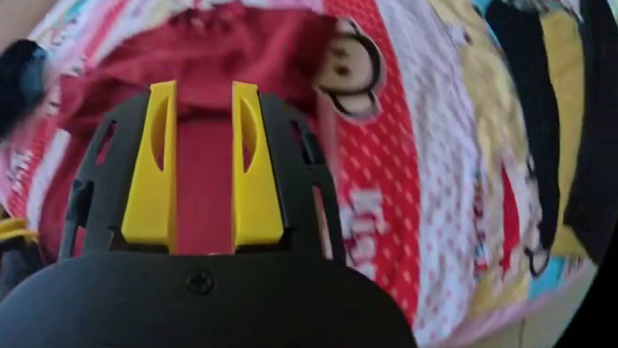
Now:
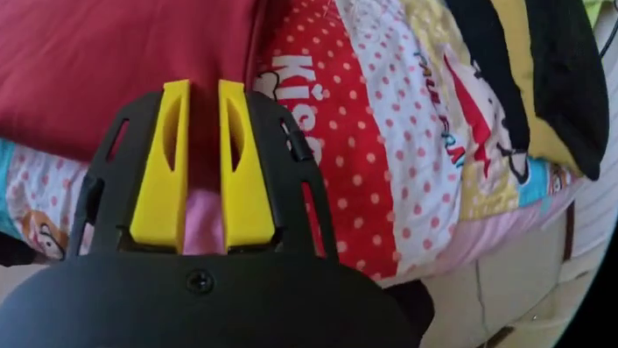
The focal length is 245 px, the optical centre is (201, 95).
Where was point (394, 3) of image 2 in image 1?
[467, 107]
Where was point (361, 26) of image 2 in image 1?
[432, 148]
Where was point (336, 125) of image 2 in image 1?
[391, 256]
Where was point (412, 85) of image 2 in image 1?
[464, 210]
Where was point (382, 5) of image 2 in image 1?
[456, 113]
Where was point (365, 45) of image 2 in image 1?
[432, 171]
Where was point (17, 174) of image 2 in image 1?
hidden
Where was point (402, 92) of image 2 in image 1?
[453, 219]
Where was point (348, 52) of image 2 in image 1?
[416, 182]
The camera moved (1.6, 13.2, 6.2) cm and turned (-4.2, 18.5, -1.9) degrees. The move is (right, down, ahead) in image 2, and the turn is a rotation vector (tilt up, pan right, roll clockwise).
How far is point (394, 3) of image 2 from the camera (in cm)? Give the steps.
Same point in image 1: (467, 107)
Lens distortion: too large to triangulate
Depth ≈ 26.0 cm
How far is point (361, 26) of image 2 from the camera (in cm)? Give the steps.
Same point in image 1: (432, 148)
Lens distortion: too large to triangulate
Depth ≈ 24.0 cm
